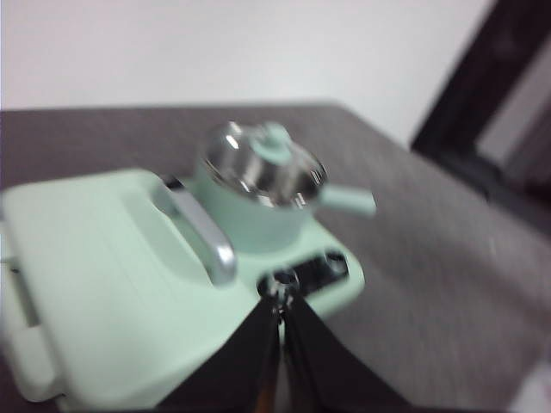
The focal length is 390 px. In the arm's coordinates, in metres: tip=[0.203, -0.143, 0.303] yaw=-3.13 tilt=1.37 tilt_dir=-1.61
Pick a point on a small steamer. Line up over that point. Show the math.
Small steamer: pixel (258, 202)
Where the gripper would land: below the picture
Gap right in the picture: about 0.005 m
Gap up in the picture: about 0.257 m
Picture right, in the arm's axes = (cos(yaw), sin(yaw)) = (cos(-3.13), sin(-3.13)) = (-1.000, -0.012)
Picture up, in the arm's axes = (-sin(yaw), cos(yaw)) = (0.012, -1.000)
Move = gap right * picture right + gap up * picture up = 0.005 * (-1.000, -0.012) + 0.257 * (0.012, -1.000) = (-0.002, -0.257) m
New position = tip + move = (0.203, -0.143) + (-0.002, -0.257) = (0.201, -0.400) m
Distance to move = sqrt((-0.002)^2 + (-0.257)^2) = 0.257 m
Lined up before the move (within 0.02 m)? 0.257 >= 0.02, so no
